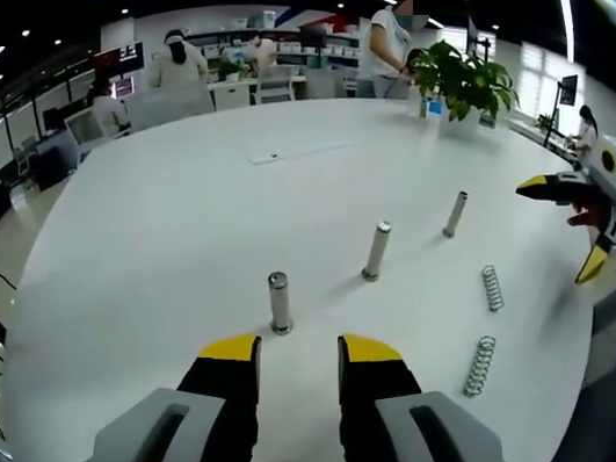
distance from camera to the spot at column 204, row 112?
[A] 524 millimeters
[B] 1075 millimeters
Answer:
[B] 1075 millimeters
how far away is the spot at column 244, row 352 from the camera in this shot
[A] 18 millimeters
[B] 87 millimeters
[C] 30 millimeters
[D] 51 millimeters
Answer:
[B] 87 millimeters
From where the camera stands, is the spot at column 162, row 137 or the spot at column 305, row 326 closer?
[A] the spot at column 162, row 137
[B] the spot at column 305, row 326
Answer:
[B] the spot at column 305, row 326
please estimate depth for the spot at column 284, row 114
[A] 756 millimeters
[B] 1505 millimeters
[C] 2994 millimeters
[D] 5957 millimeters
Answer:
[A] 756 millimeters
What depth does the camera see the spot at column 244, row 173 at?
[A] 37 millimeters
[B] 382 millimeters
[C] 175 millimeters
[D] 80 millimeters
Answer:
[B] 382 millimeters
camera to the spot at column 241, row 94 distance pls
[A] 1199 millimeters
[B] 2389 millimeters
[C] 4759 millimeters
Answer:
[B] 2389 millimeters
